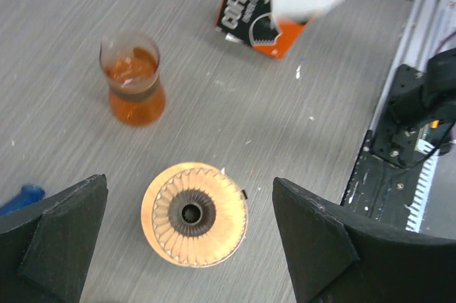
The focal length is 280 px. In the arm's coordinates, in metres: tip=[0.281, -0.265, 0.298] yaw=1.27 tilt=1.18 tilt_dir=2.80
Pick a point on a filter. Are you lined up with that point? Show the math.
Filter: pixel (194, 207)
Going straight down, the gripper lands at: (177, 212)
Gap right in the picture ≈ 0.021 m
Gap up in the picture ≈ 0.006 m
Picture right, in the arm's axes = (cos(yaw), sin(yaw)) = (cos(1.27), sin(1.27)) = (0.296, 0.955)
Picture up, in the arm's axes = (-sin(yaw), cos(yaw)) = (-0.955, 0.296)
Move = gap right · picture right + gap up · picture up = 0.021 · (0.296, 0.955) + 0.006 · (-0.955, 0.296) = (0.000, 0.022) m
Target = tip + move = (0.281, -0.265) + (0.000, 0.022) = (0.281, -0.243) m
Distance to move = √(0.000² + 0.022²) = 0.022 m
Lined up (within 0.02 m)? 0.022 ≥ 0.02, so no
